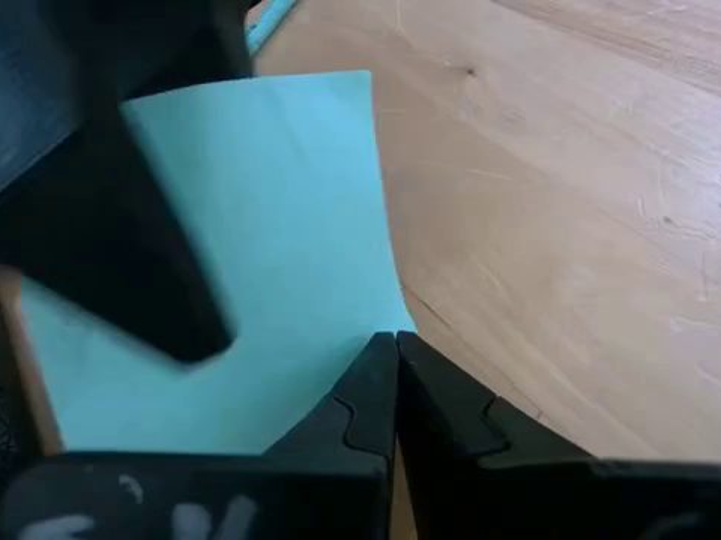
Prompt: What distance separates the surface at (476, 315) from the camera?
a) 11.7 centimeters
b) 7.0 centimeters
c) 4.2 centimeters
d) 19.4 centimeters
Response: a

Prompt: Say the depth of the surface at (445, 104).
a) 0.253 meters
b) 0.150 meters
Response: b

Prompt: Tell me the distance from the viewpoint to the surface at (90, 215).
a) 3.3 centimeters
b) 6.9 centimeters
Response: b

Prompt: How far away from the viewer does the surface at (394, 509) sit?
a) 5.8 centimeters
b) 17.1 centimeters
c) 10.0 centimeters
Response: c

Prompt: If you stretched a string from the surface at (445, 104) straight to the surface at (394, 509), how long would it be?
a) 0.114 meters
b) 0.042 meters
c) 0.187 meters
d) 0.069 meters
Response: a

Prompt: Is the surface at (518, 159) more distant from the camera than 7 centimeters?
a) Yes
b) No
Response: a

